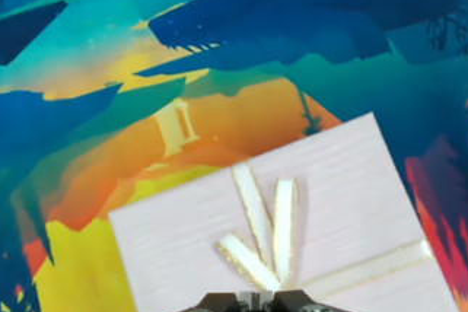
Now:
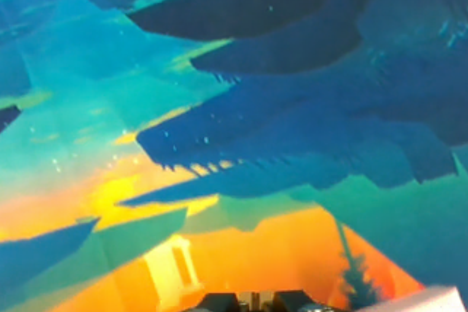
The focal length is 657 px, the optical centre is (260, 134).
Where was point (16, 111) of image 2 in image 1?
[64, 4]
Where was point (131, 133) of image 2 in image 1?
[145, 21]
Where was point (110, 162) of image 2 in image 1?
[129, 42]
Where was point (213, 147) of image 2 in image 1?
[204, 32]
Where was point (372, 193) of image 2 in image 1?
[325, 67]
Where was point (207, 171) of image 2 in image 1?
[200, 50]
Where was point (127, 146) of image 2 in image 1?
[142, 31]
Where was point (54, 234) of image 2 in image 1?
[89, 95]
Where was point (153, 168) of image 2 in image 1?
[161, 47]
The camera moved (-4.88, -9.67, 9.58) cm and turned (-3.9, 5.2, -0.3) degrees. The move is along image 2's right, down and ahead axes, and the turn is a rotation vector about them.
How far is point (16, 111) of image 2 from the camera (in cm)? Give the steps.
Match in image 1: (64, 4)
Lens distortion: small
Without the rotation = (64, 4) rotated by (3.9, -5.2, 0.3) degrees = (-6, -50)
Parallax in y = -50 - 111 = -161 px
Pixels from centre = -50 - 134 = -184 px
Depth = (focal length × move down - pixels from centre × move ahead) / parallax = (657 × (-9.67) - (-184) × 9.58) / (-161) = (-6353.19 - (-1762.72)) / (-161) = -4590.47 / (-161) = 28.5 cm
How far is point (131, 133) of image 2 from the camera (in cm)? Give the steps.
Match in image 1: (145, 21)
Lens distortion: small
Without the rotation = (145, 21) rotated by (3.9, -5.2, 0.3) degrees = (81, -29)
Parallax in y = -29 - 133 = -162 px
Pixels from centre = -29 - 134 = -163 px
Depth = (focal length × move down - pixels from centre × move ahead) / parallax = (657 × (-9.67) - (-163) × 9.58) / (-162) = (-6353.19 - (-1561.54)) / (-162) = -4791.65 / (-162) = 29.6 cm
